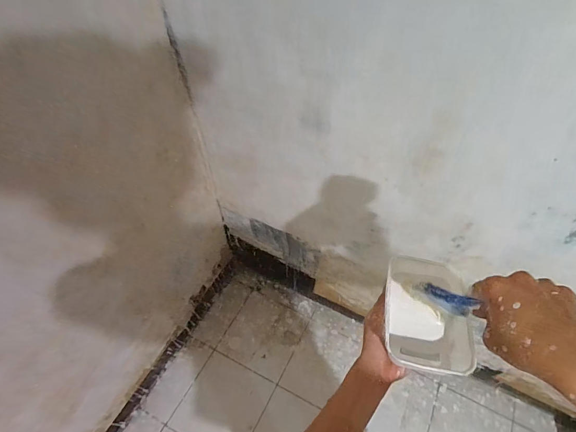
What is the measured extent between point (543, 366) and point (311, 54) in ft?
2.002

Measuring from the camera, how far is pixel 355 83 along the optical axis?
64.4 cm

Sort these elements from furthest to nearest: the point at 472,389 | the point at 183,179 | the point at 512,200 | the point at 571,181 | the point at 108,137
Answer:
the point at 472,389
the point at 183,179
the point at 108,137
the point at 512,200
the point at 571,181

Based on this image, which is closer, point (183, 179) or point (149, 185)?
point (149, 185)

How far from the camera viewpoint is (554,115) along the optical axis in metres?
0.501

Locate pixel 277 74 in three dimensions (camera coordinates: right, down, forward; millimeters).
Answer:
(-20, -302, 733)

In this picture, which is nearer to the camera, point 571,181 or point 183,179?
point 571,181

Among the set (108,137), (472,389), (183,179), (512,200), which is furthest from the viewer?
(472,389)

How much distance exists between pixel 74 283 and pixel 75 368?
1.047 feet

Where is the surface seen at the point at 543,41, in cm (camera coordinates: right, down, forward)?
(35.6, -24.3, 44.2)

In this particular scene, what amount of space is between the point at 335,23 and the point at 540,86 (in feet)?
1.128

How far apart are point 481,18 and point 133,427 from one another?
163.9 centimetres

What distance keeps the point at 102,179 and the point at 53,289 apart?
0.265m

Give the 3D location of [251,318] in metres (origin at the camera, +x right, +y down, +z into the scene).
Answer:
(-0.159, 0.465, 1.567)

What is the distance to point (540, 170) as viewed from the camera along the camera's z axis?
0.578 metres

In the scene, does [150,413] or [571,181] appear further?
[150,413]

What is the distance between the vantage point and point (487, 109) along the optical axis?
21.02 inches

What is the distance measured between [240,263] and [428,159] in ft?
3.784

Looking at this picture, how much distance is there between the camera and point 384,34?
0.545 meters

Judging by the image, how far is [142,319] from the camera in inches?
47.40

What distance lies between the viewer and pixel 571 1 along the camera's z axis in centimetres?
40.0

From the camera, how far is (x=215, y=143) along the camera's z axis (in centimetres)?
105.3

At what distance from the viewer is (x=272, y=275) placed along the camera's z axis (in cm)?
166.3
